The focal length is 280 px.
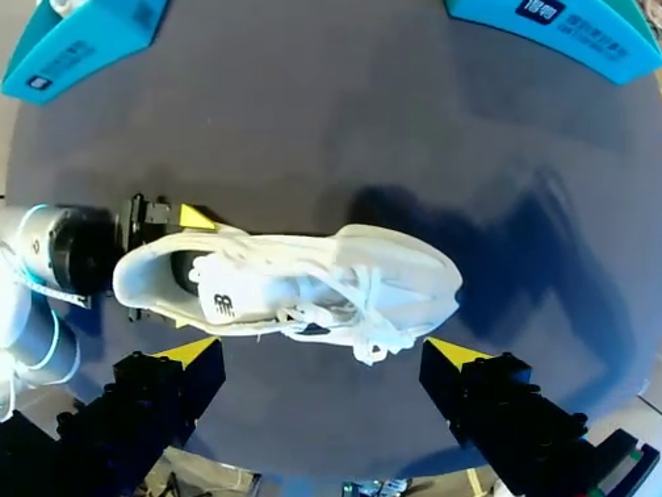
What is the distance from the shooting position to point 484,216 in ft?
0.843

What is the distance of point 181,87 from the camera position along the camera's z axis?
0.853ft

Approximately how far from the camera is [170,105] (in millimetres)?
263

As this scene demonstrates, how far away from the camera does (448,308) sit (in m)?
0.214

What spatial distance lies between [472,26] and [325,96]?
0.722ft

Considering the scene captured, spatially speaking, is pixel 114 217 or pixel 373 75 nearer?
pixel 373 75

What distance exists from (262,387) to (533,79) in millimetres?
513

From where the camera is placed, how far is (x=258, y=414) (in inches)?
11.89

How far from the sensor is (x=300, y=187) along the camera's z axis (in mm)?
267

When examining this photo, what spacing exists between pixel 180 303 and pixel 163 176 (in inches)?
6.13

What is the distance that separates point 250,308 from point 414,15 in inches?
14.17

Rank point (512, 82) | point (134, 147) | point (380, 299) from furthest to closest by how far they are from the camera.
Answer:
point (134, 147) > point (512, 82) > point (380, 299)

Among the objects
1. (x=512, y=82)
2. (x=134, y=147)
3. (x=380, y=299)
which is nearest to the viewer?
(x=380, y=299)

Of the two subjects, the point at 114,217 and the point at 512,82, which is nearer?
the point at 512,82

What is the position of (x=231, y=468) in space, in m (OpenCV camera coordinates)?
(-0.157, 0.359, 0.322)

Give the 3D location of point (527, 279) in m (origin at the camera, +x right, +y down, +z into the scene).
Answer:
(0.228, 0.037, 0.261)

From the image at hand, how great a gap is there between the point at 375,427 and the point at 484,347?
0.544 feet

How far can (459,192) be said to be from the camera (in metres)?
0.256

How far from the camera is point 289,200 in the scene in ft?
0.881

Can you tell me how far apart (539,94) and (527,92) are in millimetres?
22

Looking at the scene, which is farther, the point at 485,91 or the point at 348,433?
the point at 348,433

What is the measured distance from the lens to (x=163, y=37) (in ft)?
0.825

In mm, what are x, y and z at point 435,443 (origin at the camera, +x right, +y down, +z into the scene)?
(146, 271, 293)
